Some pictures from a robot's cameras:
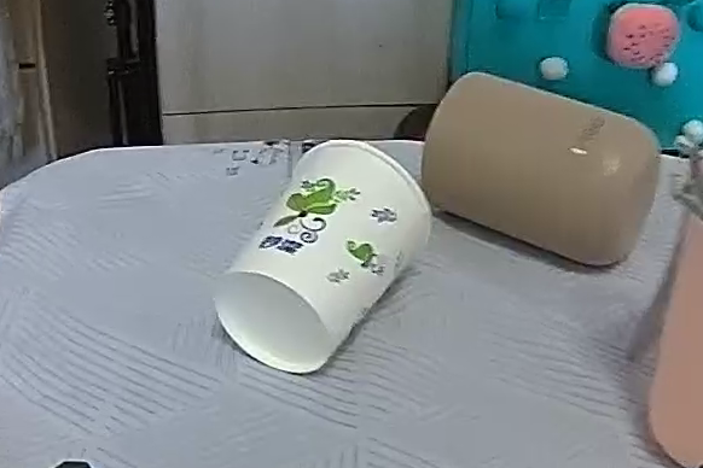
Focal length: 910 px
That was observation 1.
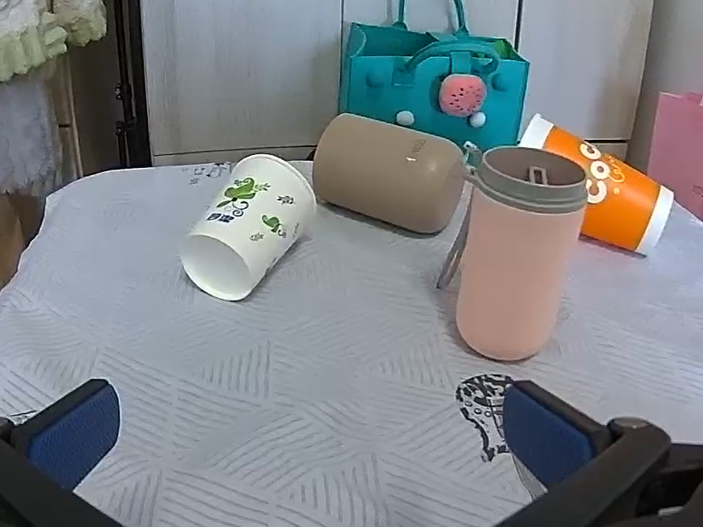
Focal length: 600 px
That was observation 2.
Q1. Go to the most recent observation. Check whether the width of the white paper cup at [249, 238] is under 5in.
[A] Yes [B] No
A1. [A] Yes

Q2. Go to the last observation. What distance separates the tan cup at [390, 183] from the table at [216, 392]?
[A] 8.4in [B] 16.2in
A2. [A] 8.4in

